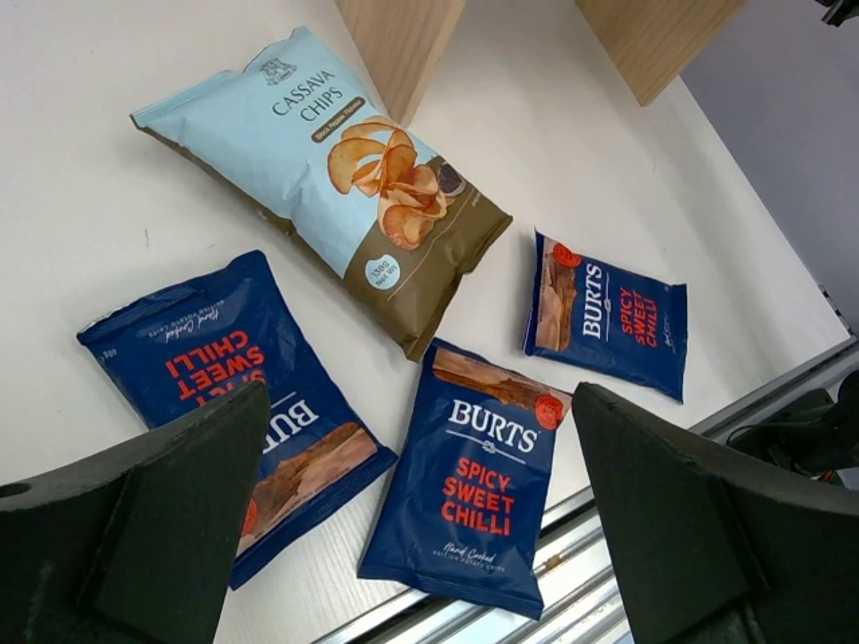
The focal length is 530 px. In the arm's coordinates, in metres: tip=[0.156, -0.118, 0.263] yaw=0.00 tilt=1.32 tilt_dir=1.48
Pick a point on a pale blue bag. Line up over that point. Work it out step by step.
Pale blue bag: at (322, 175)
Where the gripper would land: (303, 494)
Gap right in the picture ≈ -0.020 m, ignoring height (the point only appears right of the landing spot because of the viewpoint)
Gap up in the picture ≈ 0.216 m
Picture right, in the arm's axes = (cos(yaw), sin(yaw)) = (cos(0.00), sin(0.00)) = (1.000, 0.000)
Picture up, in the arm's axes = (-sin(yaw), cos(yaw)) = (0.000, 1.000)
Move = gap right · picture right + gap up · picture up = -0.020 · (1.000, 0.000) + 0.216 · (0.000, 1.000) = (-0.020, 0.216) m
New position = tip + move = (0.156, -0.118) + (-0.020, 0.216) = (0.136, 0.098) m
Length of the move = √((-0.020)² + 0.216²) = 0.217 m
Lined up already (within 0.02 m)? 0.217 ≥ 0.02, so no
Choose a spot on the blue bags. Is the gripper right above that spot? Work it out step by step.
Blue bags: at (242, 338)
Where the gripper would land: (303, 494)
Gap right in the picture ≈ -0.056 m
Gap up in the picture ≈ 0.102 m
Picture right, in the arm's axes = (cos(yaw), sin(yaw)) = (cos(0.00), sin(0.00)) = (1.000, 0.000)
Picture up, in the arm's axes = (-sin(yaw), cos(yaw)) = (0.000, 1.000)
Move = gap right · picture right + gap up · picture up = -0.056 · (1.000, 0.000) + 0.102 · (0.000, 1.000) = (-0.056, 0.102) m
New position = tip + move = (0.156, -0.118) + (-0.056, 0.102) = (0.100, -0.016) m
Length of the move = √((-0.056)² + 0.102²) = 0.116 m
Lined up (within 0.02 m)? 0.116 ≥ 0.02, so no
